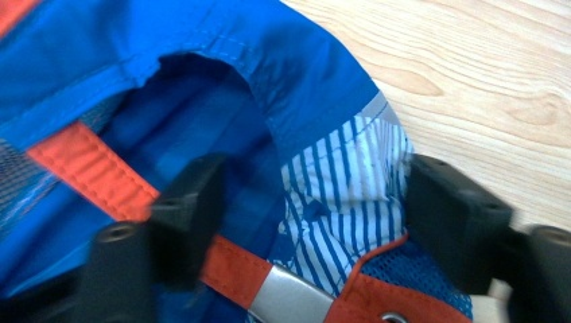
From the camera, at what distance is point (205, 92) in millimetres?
105

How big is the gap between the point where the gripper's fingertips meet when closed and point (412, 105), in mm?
56

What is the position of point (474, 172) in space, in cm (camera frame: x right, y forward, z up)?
(7.5, 11.5, -0.5)

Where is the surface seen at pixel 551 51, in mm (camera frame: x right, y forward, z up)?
(126, 138, 52)

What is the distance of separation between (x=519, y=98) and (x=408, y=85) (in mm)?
49

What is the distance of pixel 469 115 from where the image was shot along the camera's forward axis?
124mm

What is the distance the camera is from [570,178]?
0.12m

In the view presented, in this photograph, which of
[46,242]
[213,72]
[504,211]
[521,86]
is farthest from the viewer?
[521,86]

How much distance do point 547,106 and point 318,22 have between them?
10.8cm

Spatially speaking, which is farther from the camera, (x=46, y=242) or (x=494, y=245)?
(x=46, y=242)

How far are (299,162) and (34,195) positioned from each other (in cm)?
8.1

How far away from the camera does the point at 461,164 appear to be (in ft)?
0.38

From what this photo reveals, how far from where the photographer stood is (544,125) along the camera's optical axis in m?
0.12

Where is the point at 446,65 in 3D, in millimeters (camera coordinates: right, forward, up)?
(74, 133, 44)

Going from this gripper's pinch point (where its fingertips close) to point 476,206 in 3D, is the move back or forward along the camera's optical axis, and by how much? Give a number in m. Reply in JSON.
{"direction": "back", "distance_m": 0.049}

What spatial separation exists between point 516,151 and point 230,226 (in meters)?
0.12

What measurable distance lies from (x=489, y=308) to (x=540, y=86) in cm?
10.5

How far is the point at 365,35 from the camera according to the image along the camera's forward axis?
0.449 feet

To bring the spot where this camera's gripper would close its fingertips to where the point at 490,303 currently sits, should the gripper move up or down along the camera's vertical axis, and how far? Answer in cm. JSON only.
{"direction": "down", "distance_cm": 3.5}

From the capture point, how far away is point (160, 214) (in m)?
0.07

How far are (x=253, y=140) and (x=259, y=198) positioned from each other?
20mm

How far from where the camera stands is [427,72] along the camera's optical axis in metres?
0.13

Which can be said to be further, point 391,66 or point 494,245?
point 391,66

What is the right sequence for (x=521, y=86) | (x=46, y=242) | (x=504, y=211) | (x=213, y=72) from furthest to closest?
(x=521, y=86) → (x=213, y=72) → (x=46, y=242) → (x=504, y=211)

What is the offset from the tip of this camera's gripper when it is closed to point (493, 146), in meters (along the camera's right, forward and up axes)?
(0.077, 0.007, 0.013)

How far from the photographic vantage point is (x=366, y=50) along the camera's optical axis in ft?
0.44

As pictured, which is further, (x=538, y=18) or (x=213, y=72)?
(x=538, y=18)
